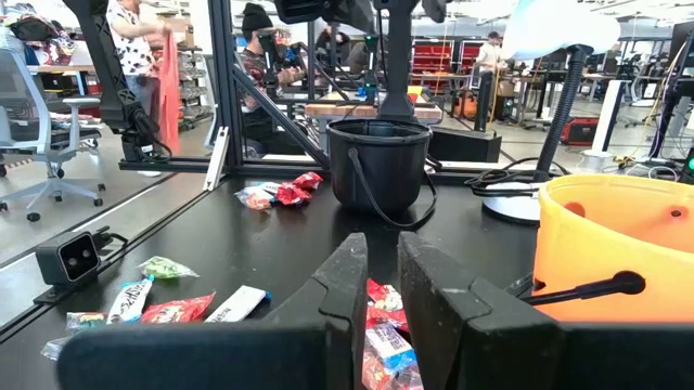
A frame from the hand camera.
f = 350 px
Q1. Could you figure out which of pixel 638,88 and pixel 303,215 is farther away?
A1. pixel 638,88

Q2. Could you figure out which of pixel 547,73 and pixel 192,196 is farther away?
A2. pixel 547,73

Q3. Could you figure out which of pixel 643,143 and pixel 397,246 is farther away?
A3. pixel 643,143

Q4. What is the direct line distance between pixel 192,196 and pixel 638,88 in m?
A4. 5.670

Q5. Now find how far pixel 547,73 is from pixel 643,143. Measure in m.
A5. 1.540

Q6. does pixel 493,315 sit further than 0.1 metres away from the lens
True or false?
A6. False

